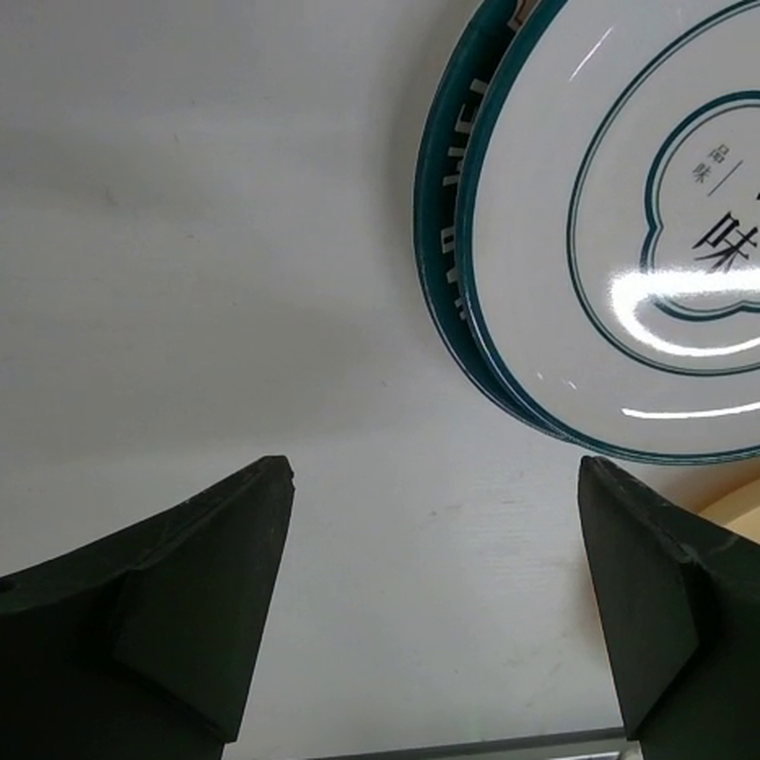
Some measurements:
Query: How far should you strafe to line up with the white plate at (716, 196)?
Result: Laterally, the white plate at (716, 196) lies away from the gripper tips by 8.1 centimetres to the right.
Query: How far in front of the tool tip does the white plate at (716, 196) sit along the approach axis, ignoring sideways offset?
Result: Looking down the gripper's axis, the fingertips are behind the white plate at (716, 196) by 7.9 centimetres.
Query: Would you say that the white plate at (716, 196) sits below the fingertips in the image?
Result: No.
